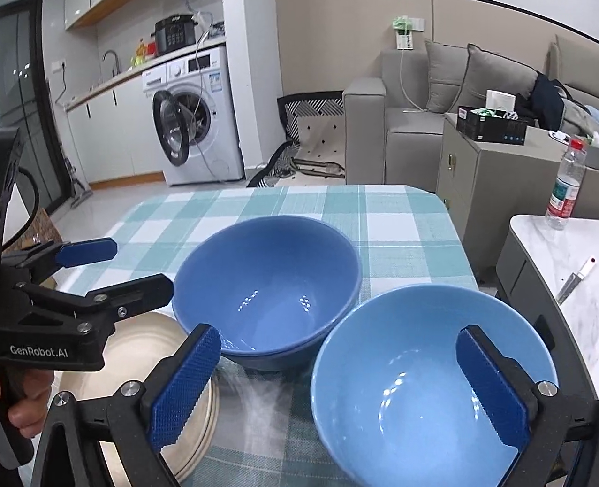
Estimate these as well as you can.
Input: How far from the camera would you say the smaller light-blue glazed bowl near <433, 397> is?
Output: 19.7 cm.
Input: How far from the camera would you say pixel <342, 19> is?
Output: 144.7 cm.
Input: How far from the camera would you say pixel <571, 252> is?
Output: 41.8 cm.
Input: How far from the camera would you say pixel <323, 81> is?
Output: 175.8 cm.
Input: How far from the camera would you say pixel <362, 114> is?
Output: 113.2 cm.
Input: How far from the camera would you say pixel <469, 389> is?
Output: 18.6 cm.
